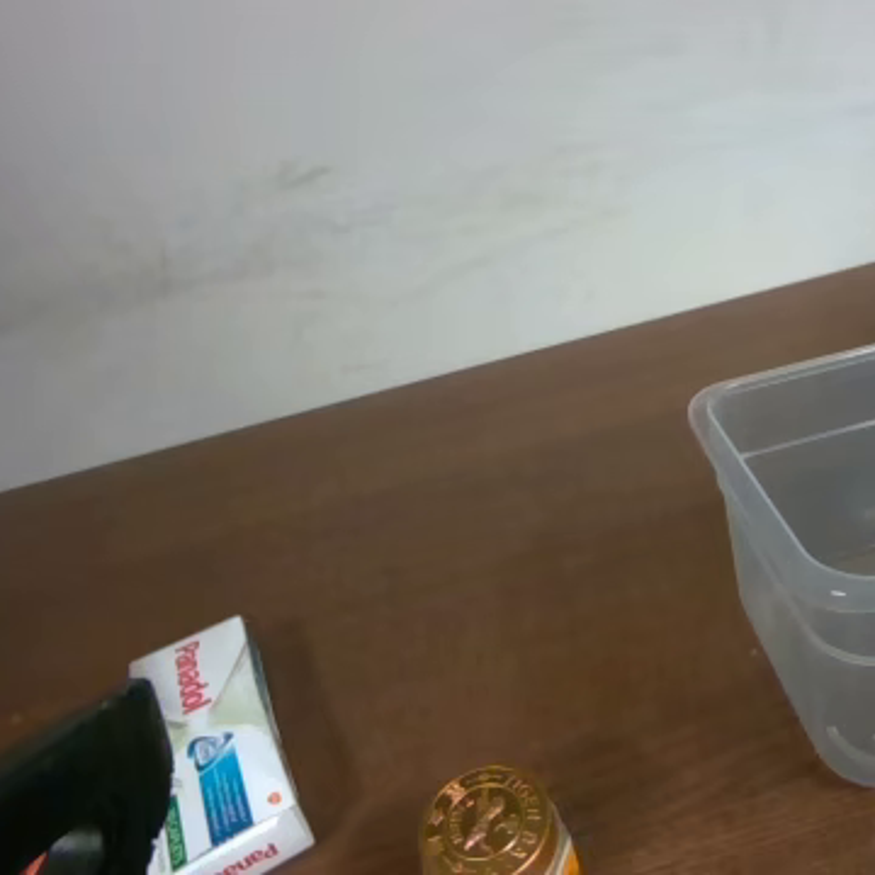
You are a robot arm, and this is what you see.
Relative to the camera, the gold-capped jar at pixel (492, 834) sits at a depth of 21.8 cm.
To reach the gold-capped jar at pixel (492, 834), the hand has to go left.
